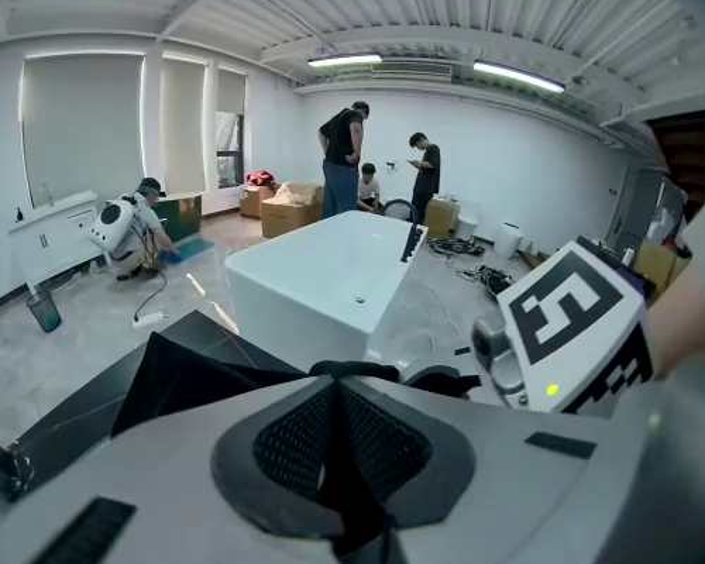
Okay, pixel <516, 253> versus pixel <222, 90>: which one's closer to the camera? Pixel <222, 90>.
Estimate how far from the lens pixel <226, 191> is. Approx. 3.24 metres.
i need the depth for pixel <202, 192> Approx. 2.87 metres.
Quick one: depth of pixel <394, 86>? Approx. 2.84 metres.
